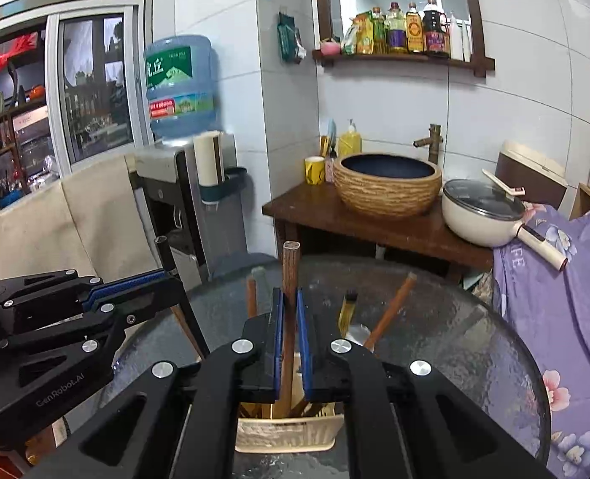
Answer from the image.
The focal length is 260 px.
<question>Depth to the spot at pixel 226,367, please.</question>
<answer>The camera is 7.0 cm from the spot at pixel 226,367.</answer>
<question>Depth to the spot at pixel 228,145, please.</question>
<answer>The camera is 93.4 cm from the spot at pixel 228,145.</answer>
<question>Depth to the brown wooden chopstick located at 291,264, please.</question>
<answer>The camera is 12.6 cm from the brown wooden chopstick located at 291,264.</answer>
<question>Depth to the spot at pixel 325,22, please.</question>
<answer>The camera is 84.4 cm from the spot at pixel 325,22.</answer>
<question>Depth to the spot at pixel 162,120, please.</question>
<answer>The camera is 76.2 cm from the spot at pixel 162,120.</answer>
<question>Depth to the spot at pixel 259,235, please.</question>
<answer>The camera is 111.8 cm from the spot at pixel 259,235.</answer>
